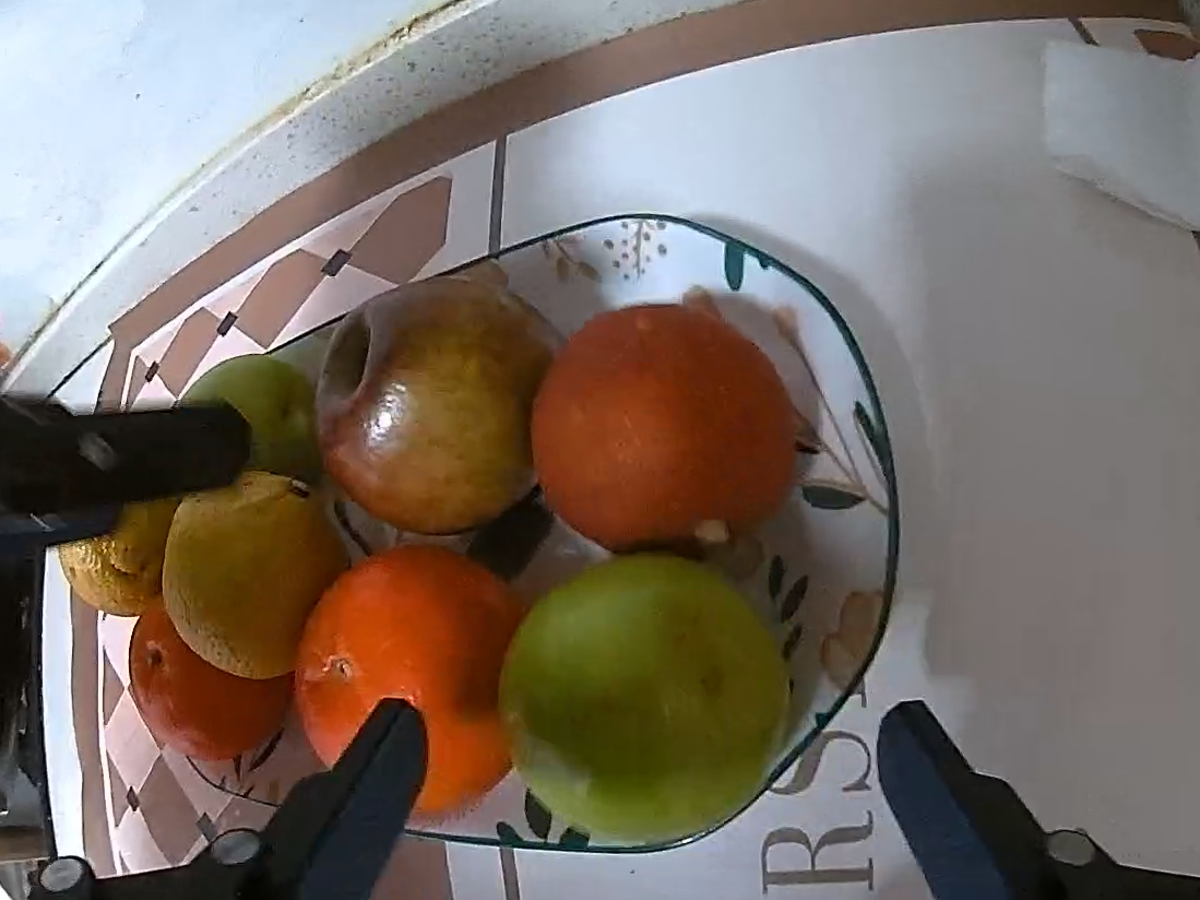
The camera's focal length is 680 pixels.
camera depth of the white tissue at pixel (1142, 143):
132 millimetres
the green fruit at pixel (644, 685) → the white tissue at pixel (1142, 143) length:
200 millimetres
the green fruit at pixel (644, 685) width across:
51 millimetres
